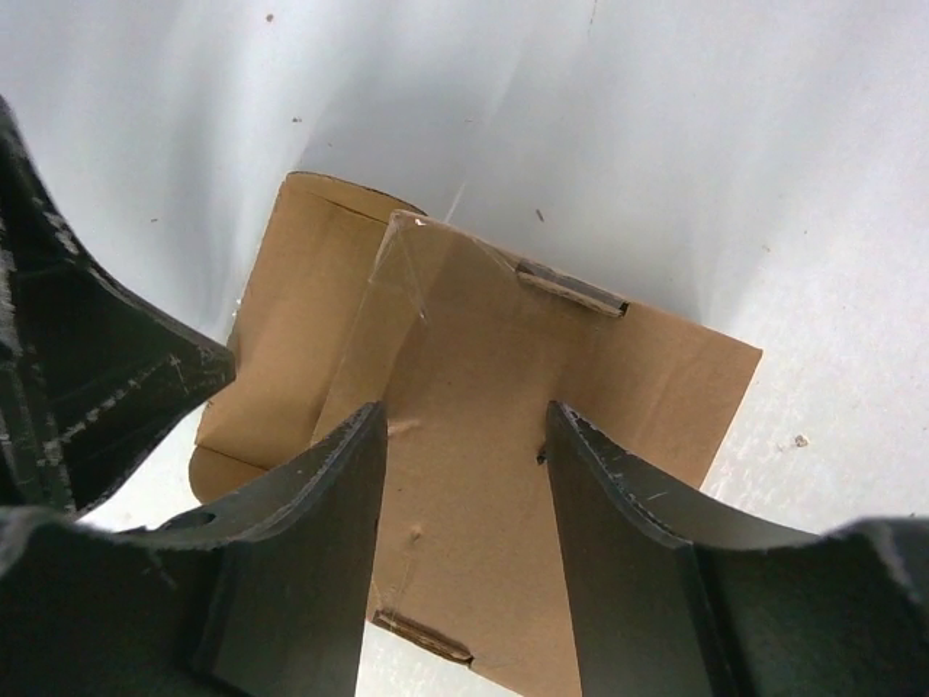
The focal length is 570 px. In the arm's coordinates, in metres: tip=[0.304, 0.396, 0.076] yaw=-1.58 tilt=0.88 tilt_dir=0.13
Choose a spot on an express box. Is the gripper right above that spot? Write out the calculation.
Express box: pixel (479, 320)
Going straight down, the gripper lands at: (466, 416)
Offset right in the image: about 0.004 m
Offset up in the image: about 0.025 m
Image right, in the arm's axes = (cos(yaw), sin(yaw)) = (cos(-1.58), sin(-1.58)) = (-0.009, -1.000)
Image up, in the arm's axes = (-sin(yaw), cos(yaw)) = (1.000, -0.009)
Move = offset right * image right + offset up * image up = 0.004 * (-0.009, -1.000) + 0.025 * (1.000, -0.009) = (0.025, -0.004) m
New position = tip + move = (0.304, 0.396) + (0.025, -0.004) = (0.329, 0.392) m
Distance to move = sqrt(0.025^2 + (-0.004)^2) = 0.025 m
Lined up (within 0.02 m)? 0.025 >= 0.02, so no
